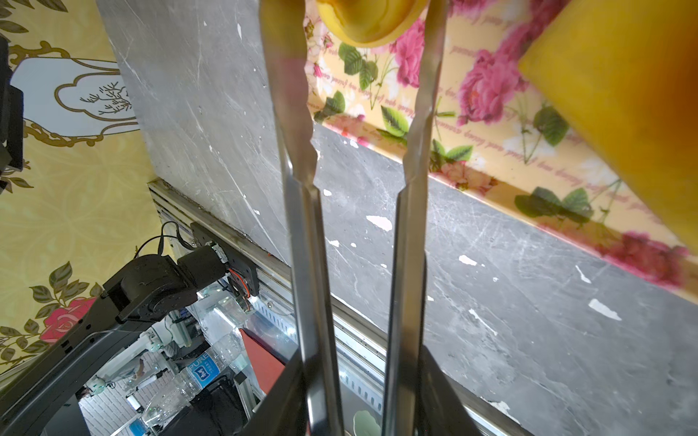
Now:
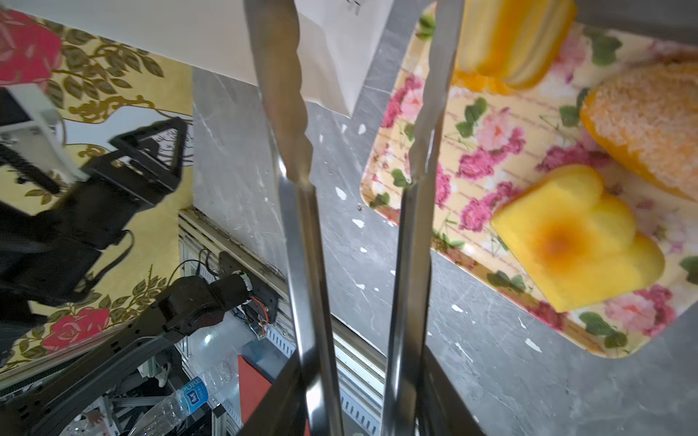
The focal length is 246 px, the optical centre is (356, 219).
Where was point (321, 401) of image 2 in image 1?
moved
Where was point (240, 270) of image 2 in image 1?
[212, 240]
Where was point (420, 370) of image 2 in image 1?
on the gripper
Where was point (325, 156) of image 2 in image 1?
[251, 59]
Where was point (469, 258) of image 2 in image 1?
[482, 175]
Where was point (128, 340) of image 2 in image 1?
[79, 338]
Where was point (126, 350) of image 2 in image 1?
[79, 349]
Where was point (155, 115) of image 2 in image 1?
[75, 67]
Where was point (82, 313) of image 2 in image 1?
[74, 304]
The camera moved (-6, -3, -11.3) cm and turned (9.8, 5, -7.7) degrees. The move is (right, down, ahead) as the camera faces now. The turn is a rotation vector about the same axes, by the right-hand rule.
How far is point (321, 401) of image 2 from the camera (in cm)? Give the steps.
Same point in image 1: it moved, so can't triangulate
Depth by eye ≈ 7.5 cm
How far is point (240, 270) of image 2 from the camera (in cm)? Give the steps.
Same point in image 1: (212, 240)
Lens distortion: small
With the camera's turn undone = (212, 240) rotated by (-9.8, -5, 7.7) degrees = (173, 263)
Shift in x = 173 - 240 = -67 px
Pixels from centre = 173 - 356 = -183 px
Depth = (focal length * move right - pixels from centre * move ahead) / shift = (246 * (-6) - (-183) * (-11.3)) / (-67) = (-1476 - 2067.9) / (-67) = -3543.9 / (-67) = 52.9 cm
